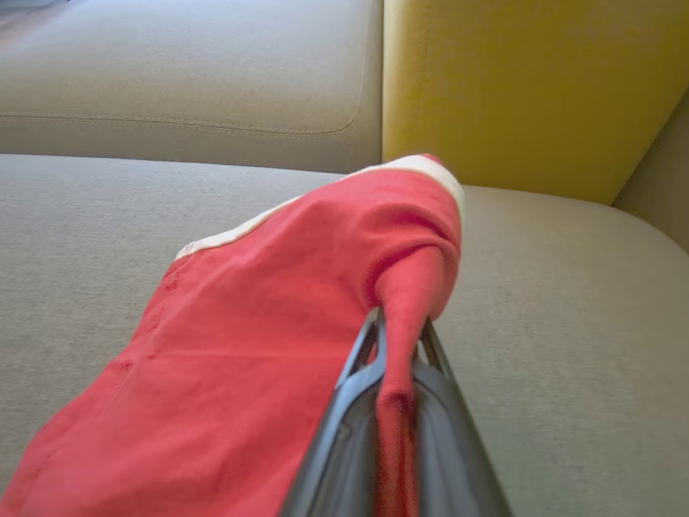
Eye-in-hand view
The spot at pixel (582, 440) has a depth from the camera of 0.183 m.
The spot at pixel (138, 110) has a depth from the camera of 0.463 m.
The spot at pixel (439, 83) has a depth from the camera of 0.389 m.
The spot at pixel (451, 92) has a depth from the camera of 0.389 m.
